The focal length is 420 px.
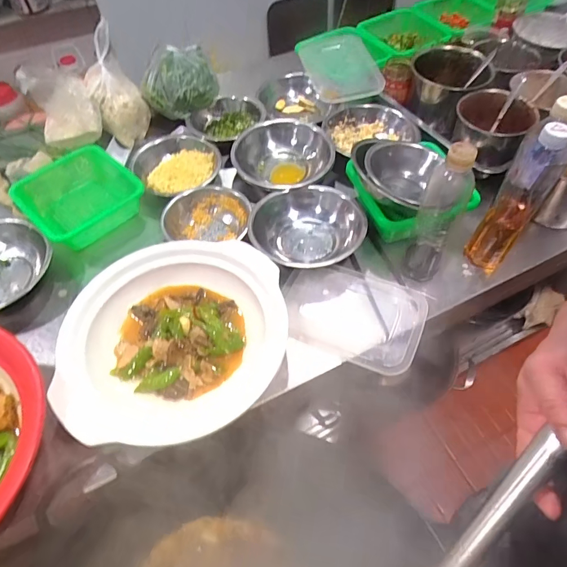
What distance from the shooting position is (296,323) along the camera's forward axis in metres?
0.60

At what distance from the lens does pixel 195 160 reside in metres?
0.80

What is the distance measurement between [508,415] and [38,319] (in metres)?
1.33

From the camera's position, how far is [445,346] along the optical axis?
1288mm

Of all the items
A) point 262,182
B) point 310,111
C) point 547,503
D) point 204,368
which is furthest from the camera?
point 310,111

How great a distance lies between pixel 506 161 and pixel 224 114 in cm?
56.0

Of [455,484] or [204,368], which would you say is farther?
[455,484]

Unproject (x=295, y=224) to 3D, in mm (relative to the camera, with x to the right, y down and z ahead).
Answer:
(20, -100, 706)

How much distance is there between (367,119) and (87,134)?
56.4cm

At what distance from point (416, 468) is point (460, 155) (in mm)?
1098

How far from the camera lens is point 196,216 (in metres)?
0.74

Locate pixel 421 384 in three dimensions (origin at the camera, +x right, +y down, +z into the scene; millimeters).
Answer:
(437, 318, 1312)

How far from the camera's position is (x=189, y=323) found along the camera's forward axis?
1.915ft

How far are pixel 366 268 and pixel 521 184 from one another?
0.25 m

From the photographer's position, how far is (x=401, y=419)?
1.31 m

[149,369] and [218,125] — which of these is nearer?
[149,369]

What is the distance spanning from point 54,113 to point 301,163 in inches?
19.18

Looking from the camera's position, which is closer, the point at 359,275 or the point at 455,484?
the point at 359,275

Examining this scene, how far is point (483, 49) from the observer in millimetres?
866

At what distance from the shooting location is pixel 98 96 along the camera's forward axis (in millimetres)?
804

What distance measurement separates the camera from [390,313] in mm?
610

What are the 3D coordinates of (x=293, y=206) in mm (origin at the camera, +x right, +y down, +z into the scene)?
(17, -131, 707)

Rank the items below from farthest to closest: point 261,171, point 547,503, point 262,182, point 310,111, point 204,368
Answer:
point 310,111 → point 261,171 → point 262,182 → point 204,368 → point 547,503
